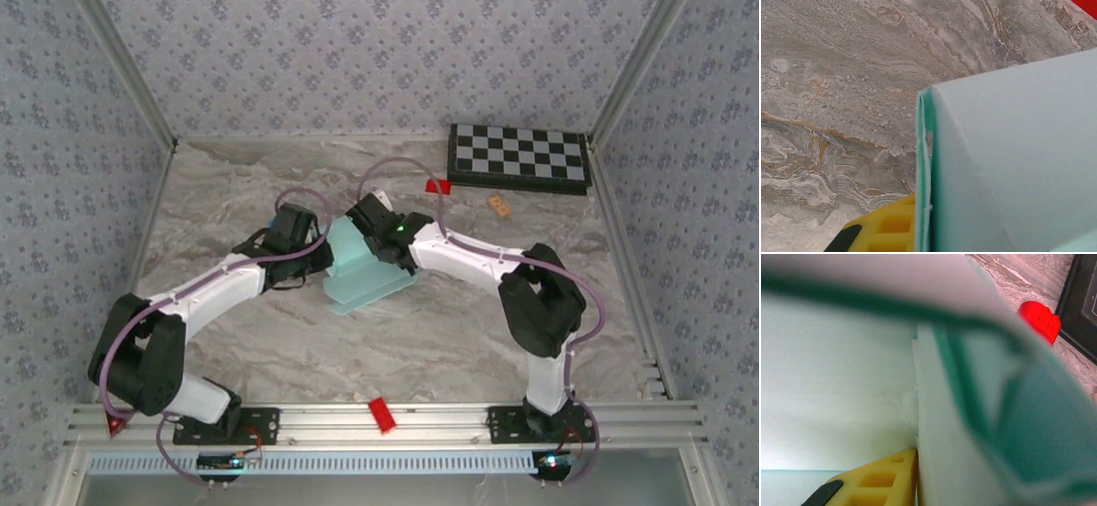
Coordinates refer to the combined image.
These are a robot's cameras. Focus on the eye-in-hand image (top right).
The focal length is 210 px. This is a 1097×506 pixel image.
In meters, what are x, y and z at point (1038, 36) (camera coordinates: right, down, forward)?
(0.132, -0.111, 0.252)

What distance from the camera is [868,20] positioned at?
0.556 feet

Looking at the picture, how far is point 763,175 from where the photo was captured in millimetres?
136

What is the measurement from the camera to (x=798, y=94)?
0.481 feet

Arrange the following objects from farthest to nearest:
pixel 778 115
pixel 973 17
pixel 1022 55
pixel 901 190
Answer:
pixel 1022 55, pixel 973 17, pixel 901 190, pixel 778 115

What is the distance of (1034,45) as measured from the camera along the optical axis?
249mm

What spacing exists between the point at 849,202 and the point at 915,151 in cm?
6.5

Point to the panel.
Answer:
[1013, 157]

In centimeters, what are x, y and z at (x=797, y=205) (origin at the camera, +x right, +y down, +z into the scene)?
(-9.4, 5.6, 14.3)

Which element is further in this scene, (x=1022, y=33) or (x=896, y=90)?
(x=1022, y=33)

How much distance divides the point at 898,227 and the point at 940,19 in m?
0.19

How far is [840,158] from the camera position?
0.510ft

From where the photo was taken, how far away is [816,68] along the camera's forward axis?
0.499ft

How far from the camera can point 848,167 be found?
15.8 cm

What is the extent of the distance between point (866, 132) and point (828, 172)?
0.132 ft

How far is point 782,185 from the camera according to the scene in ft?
0.46

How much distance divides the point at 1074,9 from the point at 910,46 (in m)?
0.26
